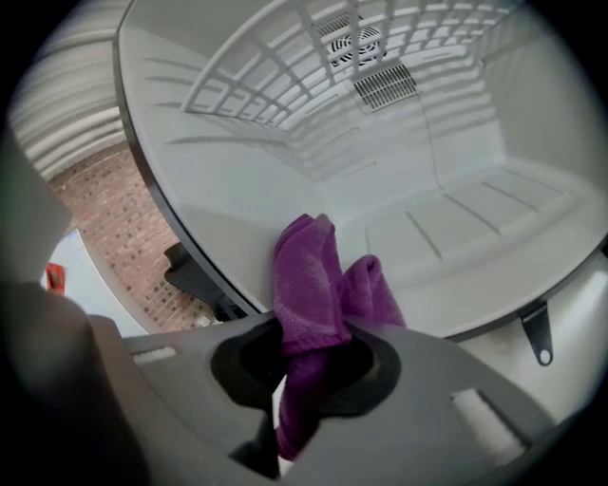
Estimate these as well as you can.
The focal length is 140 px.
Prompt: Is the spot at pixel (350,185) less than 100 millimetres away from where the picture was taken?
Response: no

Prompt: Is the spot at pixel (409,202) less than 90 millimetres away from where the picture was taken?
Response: no

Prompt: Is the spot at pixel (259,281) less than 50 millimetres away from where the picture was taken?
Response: no

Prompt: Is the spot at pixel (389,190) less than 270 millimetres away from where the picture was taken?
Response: yes

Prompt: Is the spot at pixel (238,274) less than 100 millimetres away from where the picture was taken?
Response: yes

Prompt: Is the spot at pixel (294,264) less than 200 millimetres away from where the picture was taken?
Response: yes

